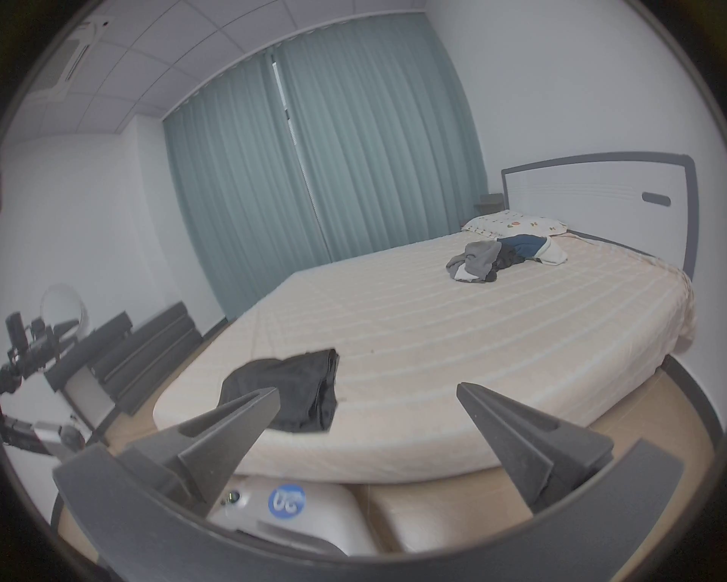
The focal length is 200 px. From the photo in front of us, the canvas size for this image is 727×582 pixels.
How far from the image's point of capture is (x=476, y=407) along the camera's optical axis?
0.069m

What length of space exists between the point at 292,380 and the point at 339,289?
1.947 ft

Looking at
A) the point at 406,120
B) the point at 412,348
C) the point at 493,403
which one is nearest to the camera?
the point at 493,403

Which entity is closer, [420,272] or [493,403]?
[493,403]

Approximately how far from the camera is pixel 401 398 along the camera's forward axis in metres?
0.337

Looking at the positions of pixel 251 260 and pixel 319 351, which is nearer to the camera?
pixel 319 351

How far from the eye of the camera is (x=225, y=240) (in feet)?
6.163

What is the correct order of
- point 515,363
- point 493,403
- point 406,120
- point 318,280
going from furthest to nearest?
point 406,120
point 318,280
point 515,363
point 493,403

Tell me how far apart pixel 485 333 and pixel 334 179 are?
1.739 metres

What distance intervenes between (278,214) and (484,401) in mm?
2073

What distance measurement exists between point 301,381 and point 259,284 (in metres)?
1.977

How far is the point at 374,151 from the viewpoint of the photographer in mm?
1520

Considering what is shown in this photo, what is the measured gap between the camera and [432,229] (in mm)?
1783

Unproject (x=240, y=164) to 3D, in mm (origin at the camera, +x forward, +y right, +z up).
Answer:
(1566, -1244, 1283)

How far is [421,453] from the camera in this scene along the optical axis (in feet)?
0.865

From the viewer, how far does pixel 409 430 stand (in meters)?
0.277

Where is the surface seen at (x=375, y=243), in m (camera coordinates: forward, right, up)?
(1.847, 0.121, 0.462)

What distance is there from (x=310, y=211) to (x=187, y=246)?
1.602 m

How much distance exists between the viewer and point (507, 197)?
1.311 m

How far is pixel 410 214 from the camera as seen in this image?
1735mm

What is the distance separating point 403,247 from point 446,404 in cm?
130.4

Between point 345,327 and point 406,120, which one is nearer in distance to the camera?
point 345,327

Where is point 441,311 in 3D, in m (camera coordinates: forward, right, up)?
(0.564, 0.234, -0.059)
